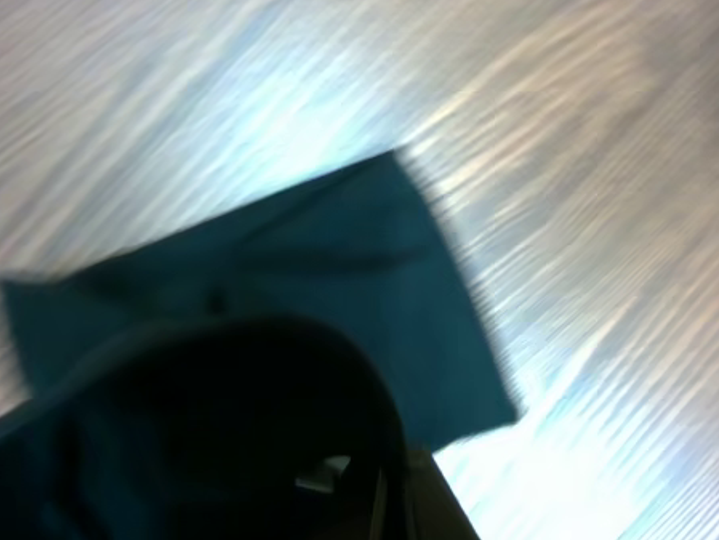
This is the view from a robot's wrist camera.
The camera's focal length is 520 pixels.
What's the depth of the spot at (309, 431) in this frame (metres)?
0.270
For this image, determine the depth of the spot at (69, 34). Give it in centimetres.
28.0
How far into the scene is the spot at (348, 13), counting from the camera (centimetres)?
29.2
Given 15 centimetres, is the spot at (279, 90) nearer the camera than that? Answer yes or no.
No
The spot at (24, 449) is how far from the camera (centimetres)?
27.3
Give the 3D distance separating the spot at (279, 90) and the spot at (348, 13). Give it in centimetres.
5.8
